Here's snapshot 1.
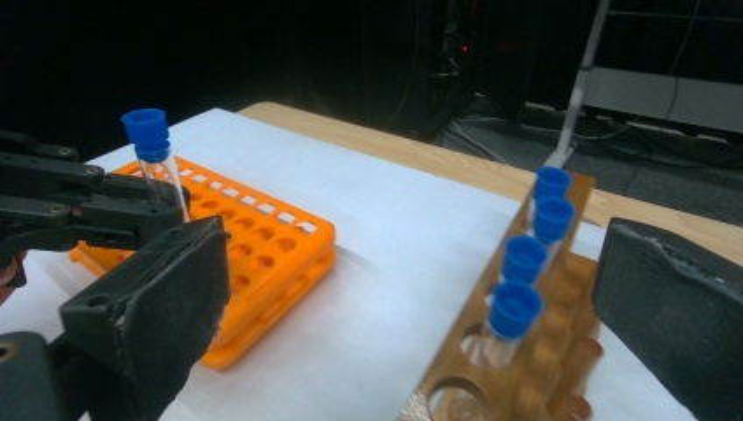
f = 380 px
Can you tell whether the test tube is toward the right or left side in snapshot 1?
left
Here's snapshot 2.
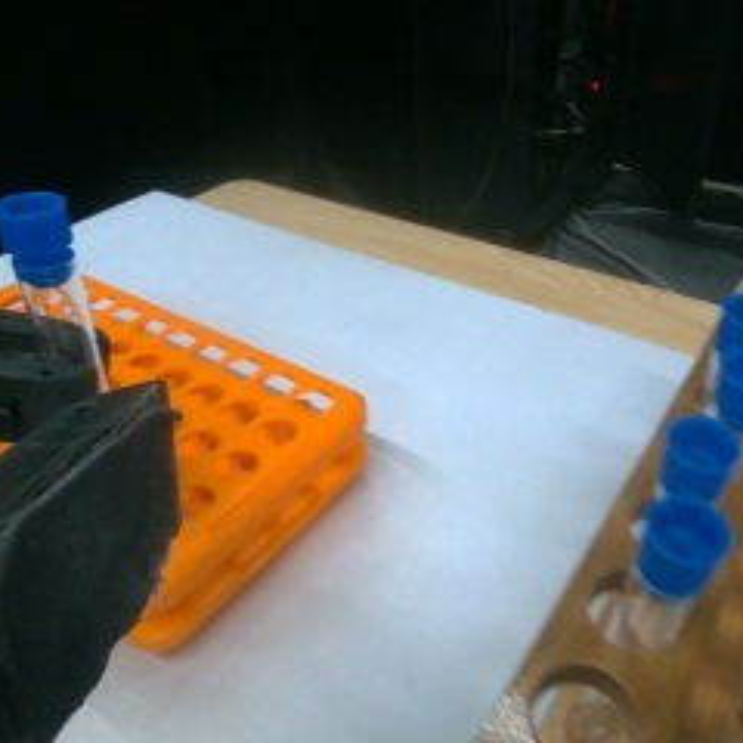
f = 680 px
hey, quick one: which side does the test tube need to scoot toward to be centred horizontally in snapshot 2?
right
